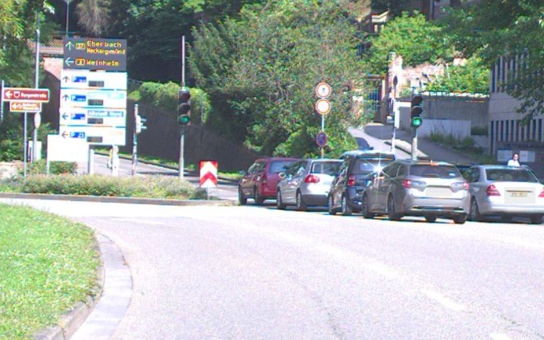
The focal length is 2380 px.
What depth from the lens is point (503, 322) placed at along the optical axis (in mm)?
21088

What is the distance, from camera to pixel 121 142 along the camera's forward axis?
77.5 m

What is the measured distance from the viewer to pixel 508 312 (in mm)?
22343

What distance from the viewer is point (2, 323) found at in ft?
57.6

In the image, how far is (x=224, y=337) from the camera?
19.5m
